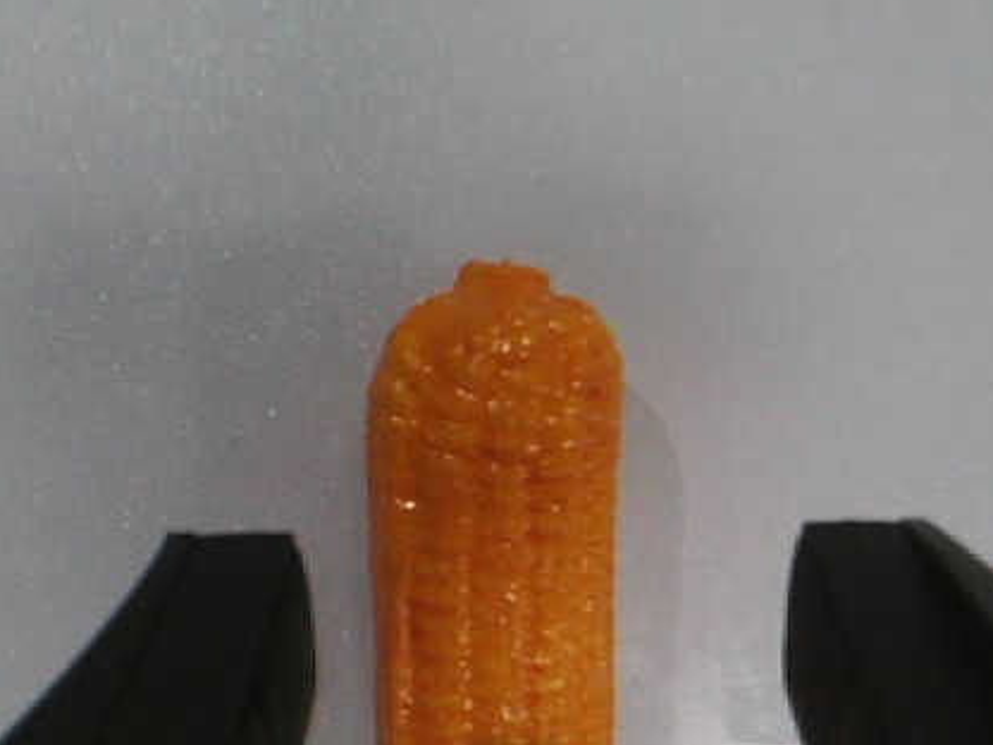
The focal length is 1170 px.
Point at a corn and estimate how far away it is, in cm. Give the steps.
Pixel: (495, 390)
Edge pixels: (375, 580), (612, 580)
Apparent size = 612 - 375 = 237 px
Actual size: about 4.0 cm
Distance = focal length * actual size / apparent size = 1170 * 4.0 / 237 = 19.7 cm
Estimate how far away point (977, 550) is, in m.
0.233
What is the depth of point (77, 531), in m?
0.236
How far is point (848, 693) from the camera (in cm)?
9.7
